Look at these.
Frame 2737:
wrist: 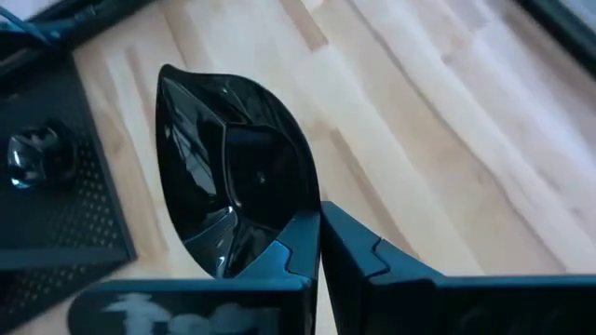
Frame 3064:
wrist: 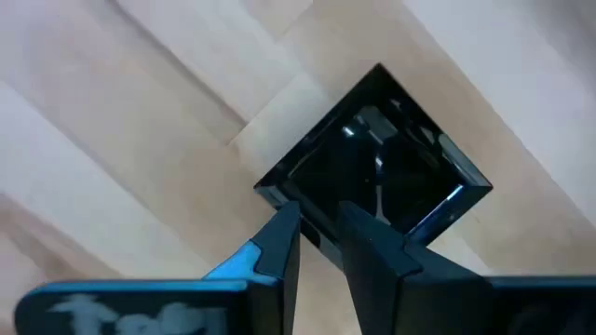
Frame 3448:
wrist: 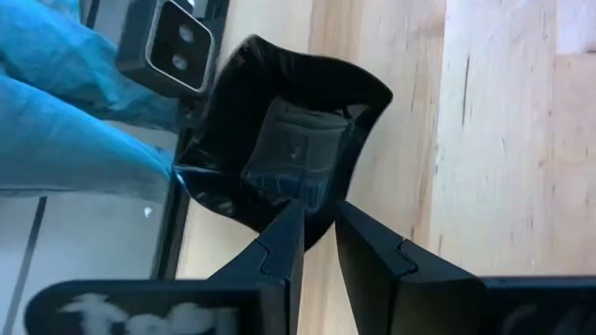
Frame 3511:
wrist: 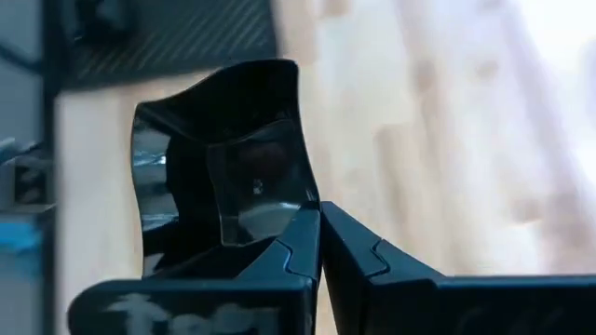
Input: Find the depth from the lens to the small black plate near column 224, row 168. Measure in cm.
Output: 14.4 centimetres.
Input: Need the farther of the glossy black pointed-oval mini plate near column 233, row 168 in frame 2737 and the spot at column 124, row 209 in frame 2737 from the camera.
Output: The spot at column 124, row 209 in frame 2737.
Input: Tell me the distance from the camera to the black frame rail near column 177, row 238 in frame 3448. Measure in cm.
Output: 19.6 centimetres.
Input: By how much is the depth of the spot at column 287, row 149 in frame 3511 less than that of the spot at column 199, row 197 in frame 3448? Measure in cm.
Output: 2.1 centimetres.
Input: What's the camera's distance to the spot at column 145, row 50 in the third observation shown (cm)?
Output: 16.3 centimetres.
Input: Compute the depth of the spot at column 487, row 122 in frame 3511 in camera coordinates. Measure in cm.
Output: 30.0 centimetres.
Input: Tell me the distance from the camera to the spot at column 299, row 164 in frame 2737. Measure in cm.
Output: 11.6 centimetres.
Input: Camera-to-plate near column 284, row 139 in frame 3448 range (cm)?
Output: 17.8 centimetres.
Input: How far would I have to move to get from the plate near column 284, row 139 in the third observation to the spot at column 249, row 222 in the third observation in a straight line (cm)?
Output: 5.3 centimetres.
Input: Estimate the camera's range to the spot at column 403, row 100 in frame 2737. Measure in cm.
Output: 31.6 centimetres.
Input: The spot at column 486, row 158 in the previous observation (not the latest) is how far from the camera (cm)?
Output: 13.7 centimetres.
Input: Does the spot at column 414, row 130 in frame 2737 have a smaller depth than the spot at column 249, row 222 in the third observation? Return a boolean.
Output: False
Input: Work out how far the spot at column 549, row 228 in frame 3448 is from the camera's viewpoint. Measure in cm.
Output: 12.4 centimetres.
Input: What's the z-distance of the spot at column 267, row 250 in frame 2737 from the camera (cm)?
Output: 7.1 centimetres.
